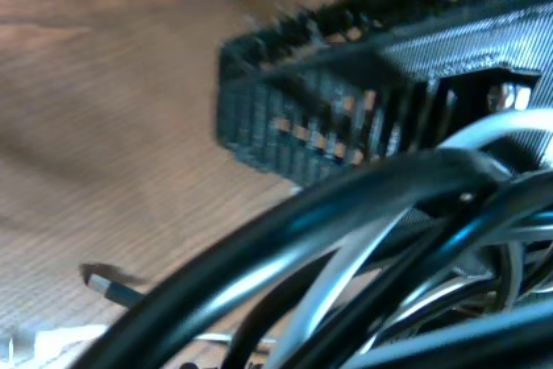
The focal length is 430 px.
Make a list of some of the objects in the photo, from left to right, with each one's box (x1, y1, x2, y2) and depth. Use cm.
white cable: [34, 324, 278, 361]; 25.4 cm
black cable connector: [80, 264, 144, 308]; 27.9 cm

